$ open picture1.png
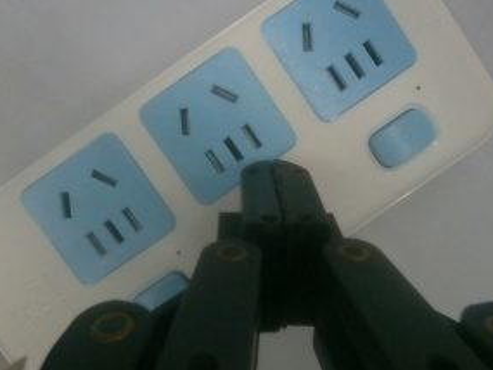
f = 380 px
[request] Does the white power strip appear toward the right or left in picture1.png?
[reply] Right
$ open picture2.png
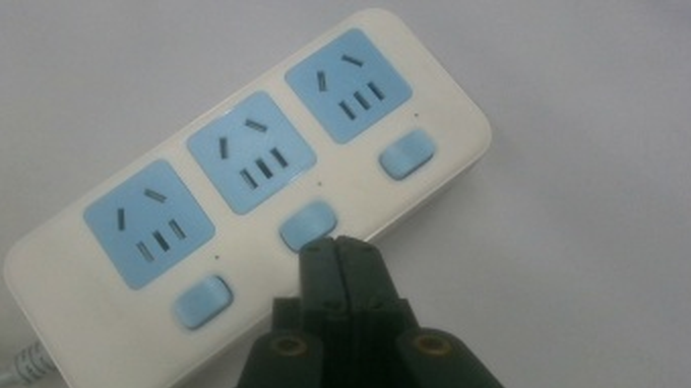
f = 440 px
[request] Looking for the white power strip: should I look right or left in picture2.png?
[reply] Left
